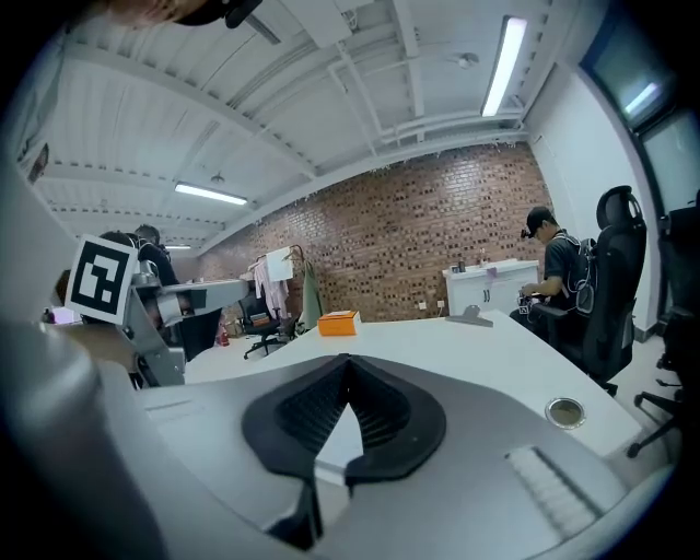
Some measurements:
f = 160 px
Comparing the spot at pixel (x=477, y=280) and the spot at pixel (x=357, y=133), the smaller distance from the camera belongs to the spot at pixel (x=477, y=280).
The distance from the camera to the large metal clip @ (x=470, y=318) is 47 cm.
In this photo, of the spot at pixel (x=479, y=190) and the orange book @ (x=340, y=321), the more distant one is the spot at pixel (x=479, y=190).
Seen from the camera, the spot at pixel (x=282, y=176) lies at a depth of 256 cm.
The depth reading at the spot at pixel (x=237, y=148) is 162 cm.
